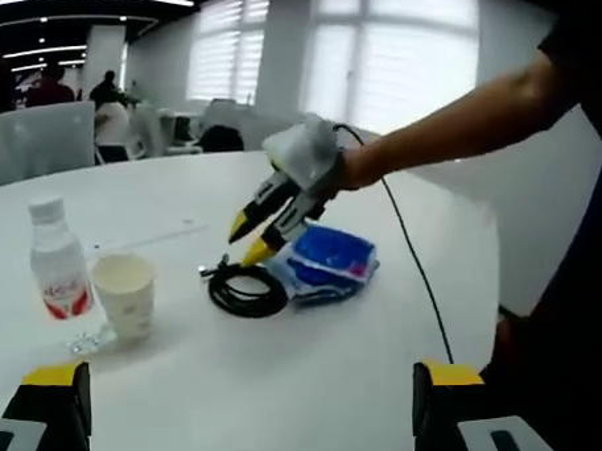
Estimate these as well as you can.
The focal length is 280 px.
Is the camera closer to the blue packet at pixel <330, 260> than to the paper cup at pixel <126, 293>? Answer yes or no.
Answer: No.
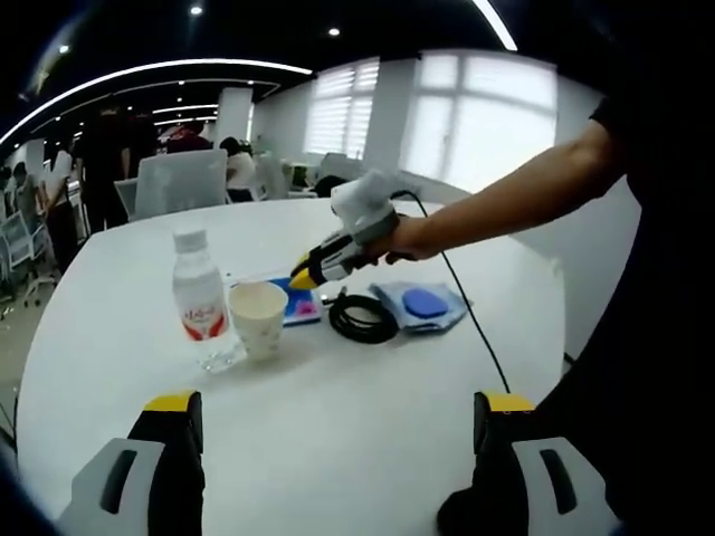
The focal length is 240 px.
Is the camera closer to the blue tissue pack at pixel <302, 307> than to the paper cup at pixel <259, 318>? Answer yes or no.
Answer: No.
